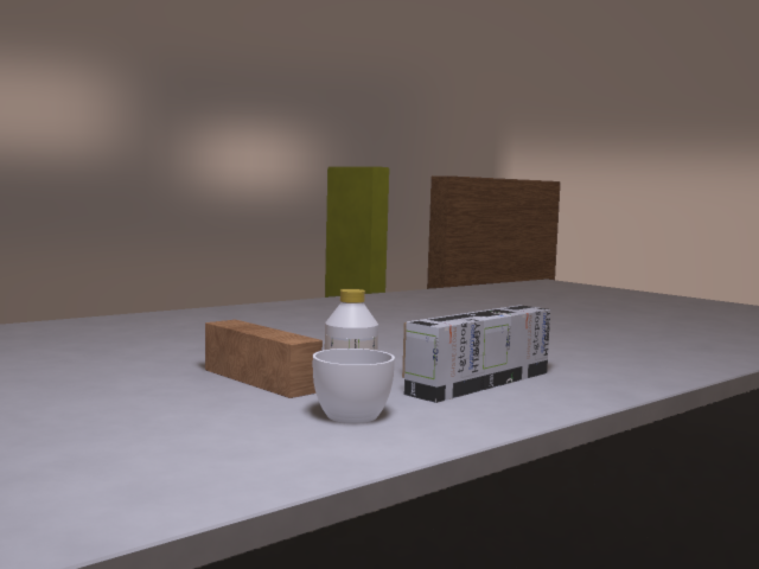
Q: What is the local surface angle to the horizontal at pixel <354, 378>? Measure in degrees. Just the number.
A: 87
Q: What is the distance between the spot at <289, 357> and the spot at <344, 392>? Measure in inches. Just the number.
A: 5.2
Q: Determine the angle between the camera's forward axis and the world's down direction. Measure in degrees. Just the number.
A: 83
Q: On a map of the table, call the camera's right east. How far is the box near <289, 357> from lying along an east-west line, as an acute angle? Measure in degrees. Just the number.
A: 46
